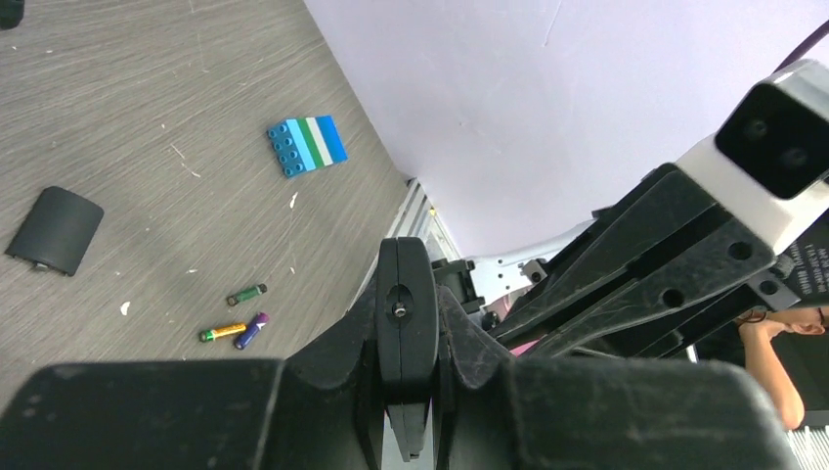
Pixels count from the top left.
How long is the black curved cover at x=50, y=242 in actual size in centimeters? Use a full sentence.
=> Measured end to end, the black curved cover at x=50, y=242 is approximately 5.3 cm.
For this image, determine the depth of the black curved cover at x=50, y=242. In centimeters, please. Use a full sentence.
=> Seen from the camera, the black curved cover at x=50, y=242 lies at a depth of 28.5 cm.
